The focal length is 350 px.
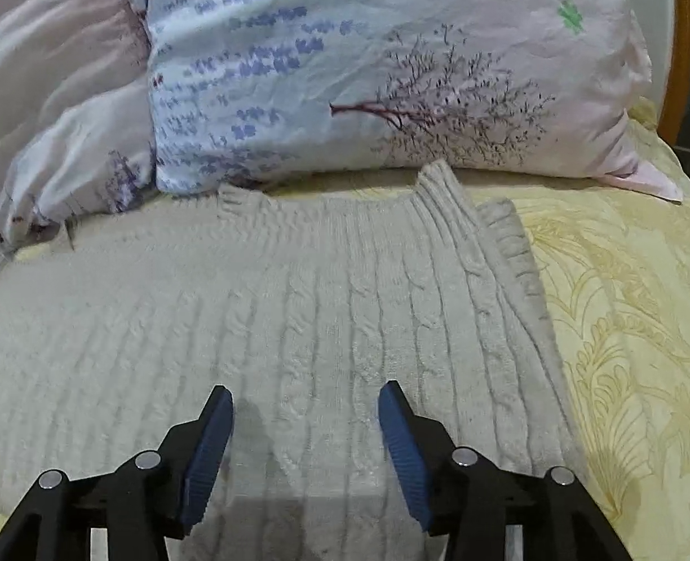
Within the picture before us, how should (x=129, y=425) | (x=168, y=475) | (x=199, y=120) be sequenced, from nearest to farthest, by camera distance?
(x=168, y=475), (x=129, y=425), (x=199, y=120)

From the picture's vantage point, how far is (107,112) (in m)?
0.209

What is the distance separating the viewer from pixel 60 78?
0.580 feet

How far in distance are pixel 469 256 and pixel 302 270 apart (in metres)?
0.079

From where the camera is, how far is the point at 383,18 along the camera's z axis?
15.1cm

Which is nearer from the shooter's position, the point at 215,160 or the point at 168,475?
the point at 168,475

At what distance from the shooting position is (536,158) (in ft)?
0.656

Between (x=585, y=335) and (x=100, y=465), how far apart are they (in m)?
0.228

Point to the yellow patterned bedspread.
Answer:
(646, 332)

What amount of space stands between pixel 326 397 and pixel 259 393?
26 millimetres

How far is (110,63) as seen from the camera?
192 mm

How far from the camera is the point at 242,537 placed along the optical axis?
0.085 meters

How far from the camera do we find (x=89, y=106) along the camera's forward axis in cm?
20.3

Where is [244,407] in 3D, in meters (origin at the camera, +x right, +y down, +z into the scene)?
(-0.037, 0.047, 0.119)

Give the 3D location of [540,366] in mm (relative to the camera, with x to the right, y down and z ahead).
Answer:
(74, 30, 112)

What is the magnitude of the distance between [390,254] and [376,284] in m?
0.020

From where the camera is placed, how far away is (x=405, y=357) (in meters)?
0.129

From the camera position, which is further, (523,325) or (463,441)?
(523,325)
